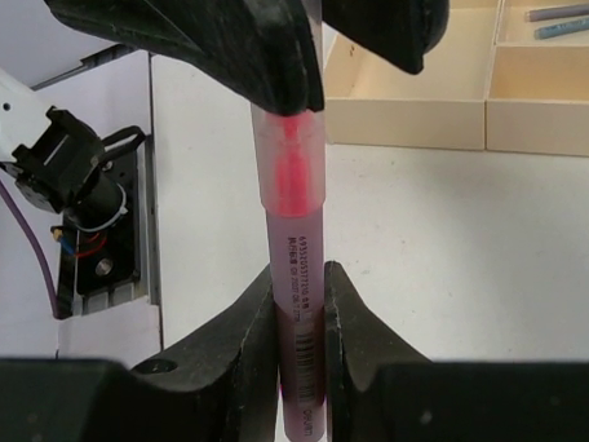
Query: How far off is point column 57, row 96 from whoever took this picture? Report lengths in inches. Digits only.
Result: 30.3
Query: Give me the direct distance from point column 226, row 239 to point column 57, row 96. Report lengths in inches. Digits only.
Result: 16.7
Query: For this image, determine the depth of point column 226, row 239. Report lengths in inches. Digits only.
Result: 20.9
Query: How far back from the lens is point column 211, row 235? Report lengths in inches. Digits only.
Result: 21.3
